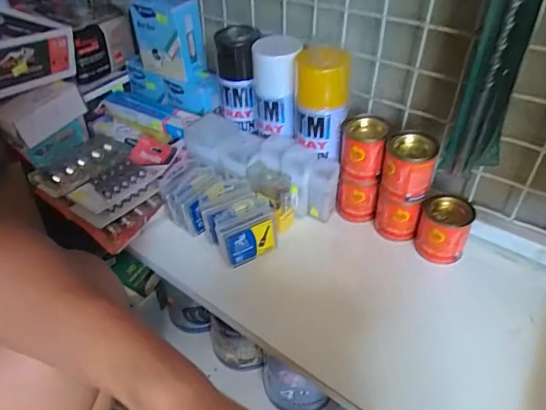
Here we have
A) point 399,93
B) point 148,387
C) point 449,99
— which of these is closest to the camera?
point 148,387

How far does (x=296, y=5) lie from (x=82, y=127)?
1.235 ft

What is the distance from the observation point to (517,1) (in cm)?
39.2

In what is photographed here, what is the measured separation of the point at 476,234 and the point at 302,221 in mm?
215

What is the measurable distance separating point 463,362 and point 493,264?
0.123 metres

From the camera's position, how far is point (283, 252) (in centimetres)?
57.6

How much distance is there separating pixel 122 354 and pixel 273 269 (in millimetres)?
315

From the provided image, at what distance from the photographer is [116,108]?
2.430 feet

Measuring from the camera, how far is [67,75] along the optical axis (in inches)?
26.56

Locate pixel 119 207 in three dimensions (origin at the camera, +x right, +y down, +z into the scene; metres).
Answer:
(-0.201, 0.003, 0.573)

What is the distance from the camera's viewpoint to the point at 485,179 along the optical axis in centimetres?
57.5

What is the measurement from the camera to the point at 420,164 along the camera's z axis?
1.660 ft

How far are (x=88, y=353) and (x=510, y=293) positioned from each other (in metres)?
0.486

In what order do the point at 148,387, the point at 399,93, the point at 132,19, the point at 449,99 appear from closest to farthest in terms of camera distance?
the point at 148,387 < the point at 449,99 < the point at 399,93 < the point at 132,19

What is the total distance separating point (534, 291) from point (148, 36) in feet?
2.109

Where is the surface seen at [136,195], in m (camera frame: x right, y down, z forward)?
(-0.182, -0.013, 0.588)

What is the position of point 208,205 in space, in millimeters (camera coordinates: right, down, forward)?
(-84, 1, 570)

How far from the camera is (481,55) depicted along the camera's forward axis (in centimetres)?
43.8

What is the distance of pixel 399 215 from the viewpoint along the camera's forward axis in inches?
21.73

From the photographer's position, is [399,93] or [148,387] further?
[399,93]

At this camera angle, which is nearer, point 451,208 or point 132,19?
point 451,208

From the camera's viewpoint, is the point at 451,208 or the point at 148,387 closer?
the point at 148,387

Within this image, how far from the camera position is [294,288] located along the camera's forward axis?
1.871 feet
